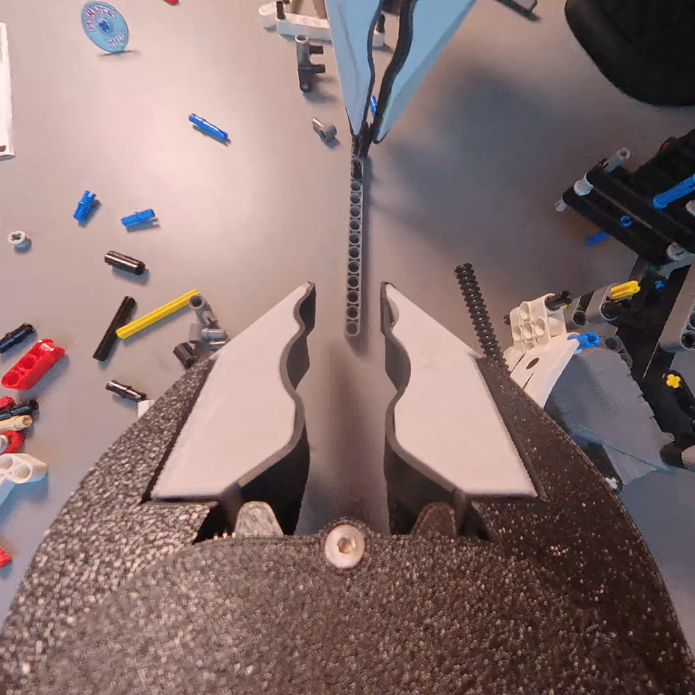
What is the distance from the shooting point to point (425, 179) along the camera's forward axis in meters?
0.195

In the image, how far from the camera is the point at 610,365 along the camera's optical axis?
0.409ft

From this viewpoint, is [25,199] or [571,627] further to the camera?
[25,199]

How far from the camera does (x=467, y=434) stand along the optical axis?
0.075m

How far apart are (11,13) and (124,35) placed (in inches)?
3.12

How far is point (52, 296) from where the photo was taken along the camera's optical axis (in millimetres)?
167

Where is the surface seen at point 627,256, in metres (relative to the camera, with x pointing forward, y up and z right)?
(0.187, 0.051, 0.156)

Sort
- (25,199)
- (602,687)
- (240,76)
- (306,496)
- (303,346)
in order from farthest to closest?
(240,76) → (25,199) → (306,496) → (303,346) → (602,687)

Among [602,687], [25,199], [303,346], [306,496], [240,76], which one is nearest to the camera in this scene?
[602,687]

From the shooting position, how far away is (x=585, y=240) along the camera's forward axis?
0.563 feet

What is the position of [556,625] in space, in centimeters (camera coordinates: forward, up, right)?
(4.6, -3.5, 2.7)

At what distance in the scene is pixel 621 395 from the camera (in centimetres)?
12.4

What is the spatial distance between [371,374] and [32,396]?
148mm

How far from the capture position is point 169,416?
8.0 centimetres

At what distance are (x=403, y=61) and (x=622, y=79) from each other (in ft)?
0.616

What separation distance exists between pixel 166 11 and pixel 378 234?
214mm

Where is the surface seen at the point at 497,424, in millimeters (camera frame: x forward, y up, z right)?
(77, -17, 33)

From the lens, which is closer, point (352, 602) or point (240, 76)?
point (352, 602)

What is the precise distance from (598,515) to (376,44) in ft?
0.922

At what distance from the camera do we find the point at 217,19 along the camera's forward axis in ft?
0.720

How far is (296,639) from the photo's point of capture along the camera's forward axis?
46 mm

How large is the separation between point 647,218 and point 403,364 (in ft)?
0.415

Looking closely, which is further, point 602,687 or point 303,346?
point 303,346
